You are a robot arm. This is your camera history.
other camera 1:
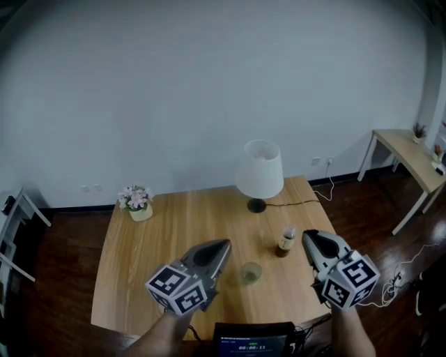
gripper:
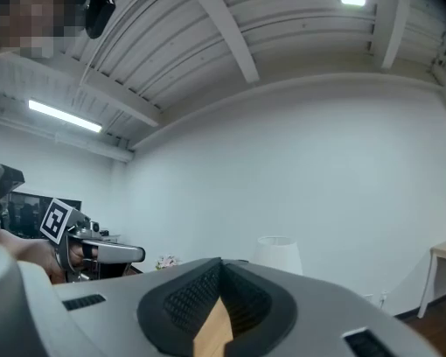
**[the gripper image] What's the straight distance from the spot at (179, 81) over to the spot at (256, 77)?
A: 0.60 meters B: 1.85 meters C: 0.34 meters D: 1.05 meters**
D: 1.05 meters

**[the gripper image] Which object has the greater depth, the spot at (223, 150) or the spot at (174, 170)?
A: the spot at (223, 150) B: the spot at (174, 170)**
B: the spot at (174, 170)

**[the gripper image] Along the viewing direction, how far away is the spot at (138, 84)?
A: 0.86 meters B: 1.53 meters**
B: 1.53 meters

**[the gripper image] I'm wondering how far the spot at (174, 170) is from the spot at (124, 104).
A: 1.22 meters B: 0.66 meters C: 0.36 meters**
A: 1.22 meters

